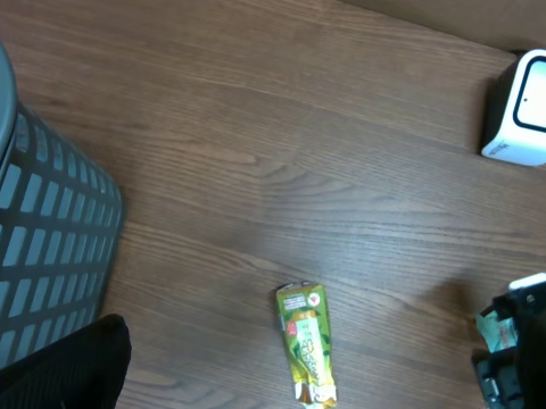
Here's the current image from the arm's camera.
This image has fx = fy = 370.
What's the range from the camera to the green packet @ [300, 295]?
About 41.7 centimeters
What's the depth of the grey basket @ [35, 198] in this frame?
About 24.9 centimeters
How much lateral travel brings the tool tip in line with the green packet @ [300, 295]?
Left: 1.9 centimeters
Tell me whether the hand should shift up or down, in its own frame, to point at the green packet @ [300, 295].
Down
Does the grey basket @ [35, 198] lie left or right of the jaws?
Left
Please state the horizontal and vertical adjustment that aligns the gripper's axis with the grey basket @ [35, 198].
Left: 19.1 centimeters, down: 3.3 centimeters
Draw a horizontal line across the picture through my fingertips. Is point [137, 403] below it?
Yes
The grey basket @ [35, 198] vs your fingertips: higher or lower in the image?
Higher
